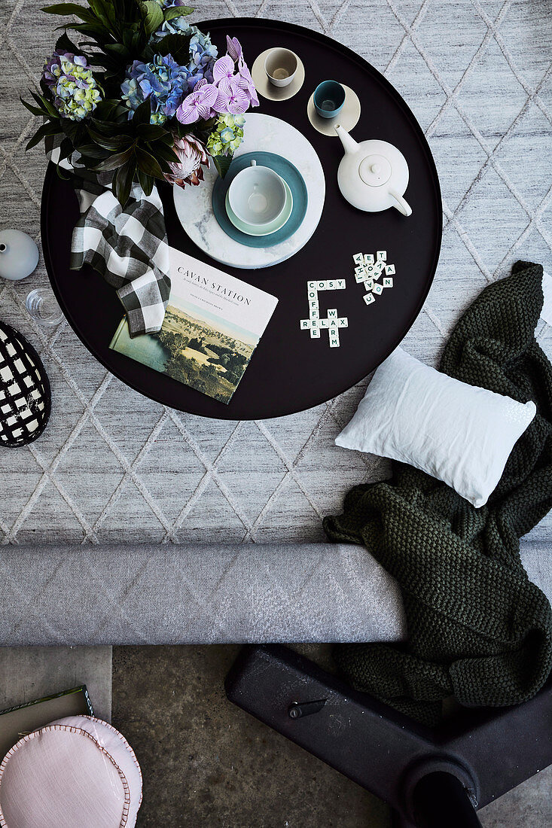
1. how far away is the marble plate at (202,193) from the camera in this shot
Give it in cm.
142.3 centimetres
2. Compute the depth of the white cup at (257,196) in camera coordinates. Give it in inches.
56.1 inches
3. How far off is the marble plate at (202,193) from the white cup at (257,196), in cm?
10.6 centimetres
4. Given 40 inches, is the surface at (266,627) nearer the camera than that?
no
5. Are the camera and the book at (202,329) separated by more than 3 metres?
no
